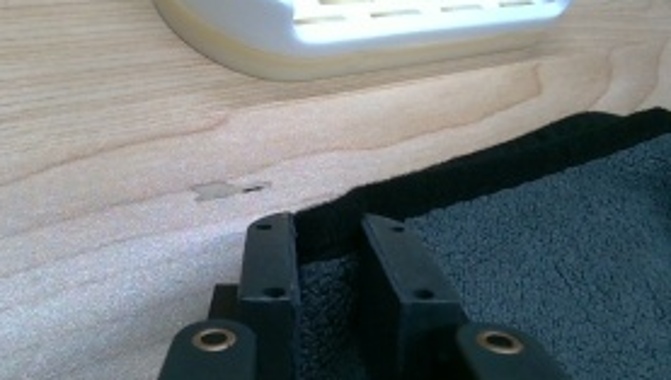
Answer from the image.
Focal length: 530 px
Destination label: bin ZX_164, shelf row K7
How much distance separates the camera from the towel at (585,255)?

0.142 m

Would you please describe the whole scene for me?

A dark two-fingered gripper is held over a light wood-grain surface with a small worn mark on it. A blue-grey fuzzy cloth with a black border lies at the lower right, near the gripper's fingers. Part of a white object with rounded corners and slots is visible at the top.

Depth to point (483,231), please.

0.133 m

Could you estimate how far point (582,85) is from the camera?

0.221 m

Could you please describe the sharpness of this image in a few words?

Somewhat soft and grainy

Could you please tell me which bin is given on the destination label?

The label gives the bin as ZX_164.

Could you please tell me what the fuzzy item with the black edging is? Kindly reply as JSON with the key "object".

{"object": "cloth"}

